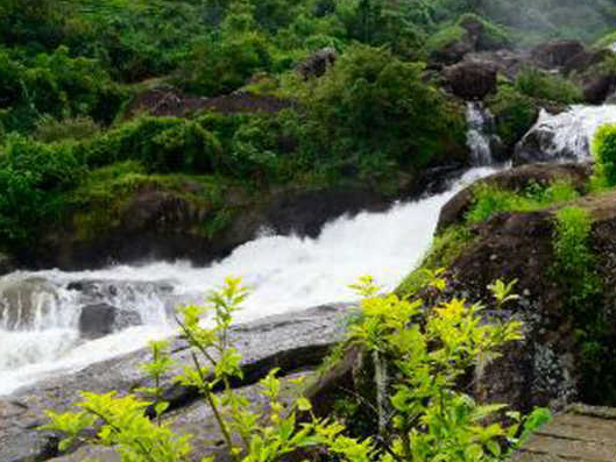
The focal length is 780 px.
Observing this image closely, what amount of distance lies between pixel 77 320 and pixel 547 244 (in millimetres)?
12204

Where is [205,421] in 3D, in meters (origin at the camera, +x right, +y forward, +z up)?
(-1.32, 10.13, -2.45)

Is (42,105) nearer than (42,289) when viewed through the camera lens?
No

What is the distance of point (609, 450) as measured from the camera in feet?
8.91

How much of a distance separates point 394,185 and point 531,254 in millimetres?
14599

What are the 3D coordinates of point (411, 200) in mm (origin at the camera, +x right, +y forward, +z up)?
(2867, 21397, 842)

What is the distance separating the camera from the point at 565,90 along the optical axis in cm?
2825

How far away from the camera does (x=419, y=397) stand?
312 centimetres

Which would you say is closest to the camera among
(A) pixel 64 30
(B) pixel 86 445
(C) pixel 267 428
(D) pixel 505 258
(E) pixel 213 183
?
(C) pixel 267 428

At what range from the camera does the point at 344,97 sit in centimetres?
2166

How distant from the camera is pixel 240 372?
2.88 meters

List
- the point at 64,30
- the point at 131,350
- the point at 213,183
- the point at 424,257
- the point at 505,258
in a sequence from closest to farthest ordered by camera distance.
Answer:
the point at 505,258 → the point at 424,257 → the point at 131,350 → the point at 213,183 → the point at 64,30

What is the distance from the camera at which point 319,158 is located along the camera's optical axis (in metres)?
22.0

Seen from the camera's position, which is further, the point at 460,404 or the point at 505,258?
the point at 505,258

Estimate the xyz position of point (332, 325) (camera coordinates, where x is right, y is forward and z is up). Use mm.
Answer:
(417, 13296, -1598)

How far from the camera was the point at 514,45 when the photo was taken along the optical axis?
53403 millimetres

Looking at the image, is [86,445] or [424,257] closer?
[424,257]

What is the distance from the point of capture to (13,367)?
15.3 metres

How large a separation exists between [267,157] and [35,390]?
33.7 feet

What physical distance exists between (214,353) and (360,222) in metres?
9.14

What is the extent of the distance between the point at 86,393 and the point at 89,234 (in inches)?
744

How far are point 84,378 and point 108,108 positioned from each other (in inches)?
793

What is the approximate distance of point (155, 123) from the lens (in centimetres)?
2303
